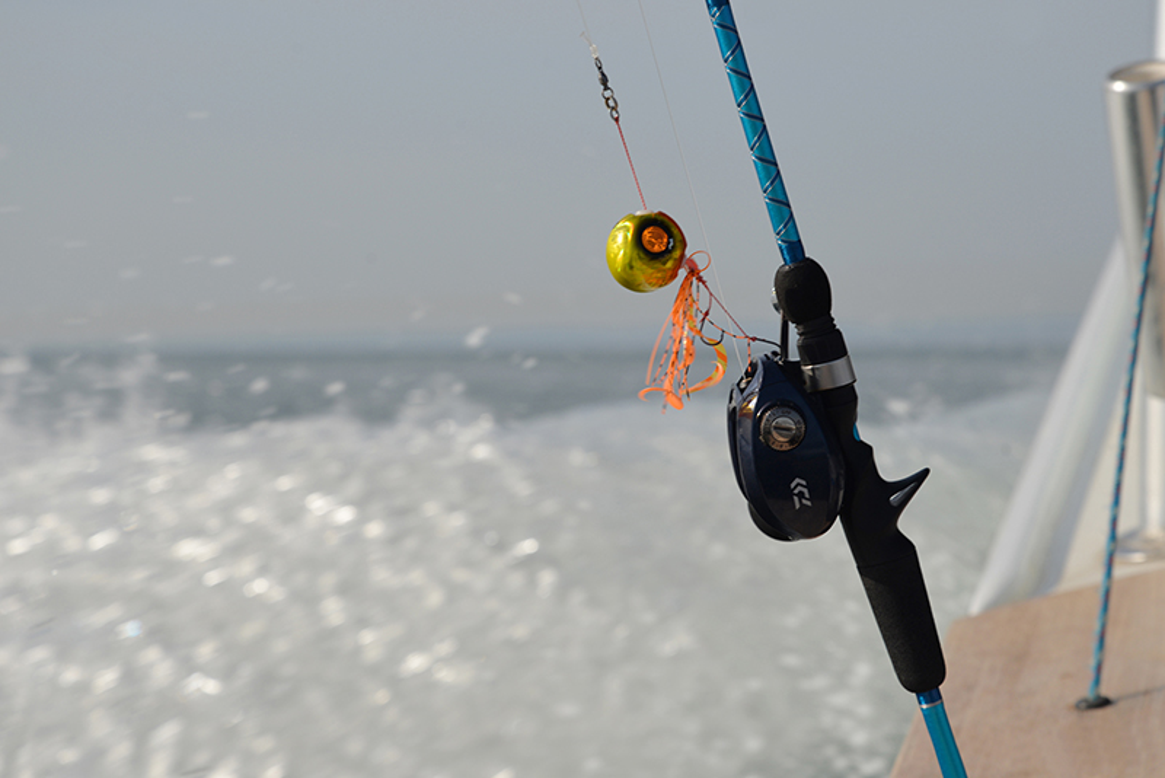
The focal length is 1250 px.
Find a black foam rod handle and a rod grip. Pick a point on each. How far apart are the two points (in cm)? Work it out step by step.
Black foam rod handle: pixel (889, 557), depth ~ 59.7 cm
Rod grip: pixel (906, 621), depth ~ 60.1 cm
Offset in the image plane ~ 3.3 cm
Depth offset = 60.1 - 59.7 = 0.4 cm
Distance = sqrt(offset in the image plane**2 + depth offset**2) = sqrt(3.3**2 + 0.4**2) = 3.3 cm
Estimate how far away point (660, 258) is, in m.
0.60
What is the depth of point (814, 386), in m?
0.58
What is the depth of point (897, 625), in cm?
60.2
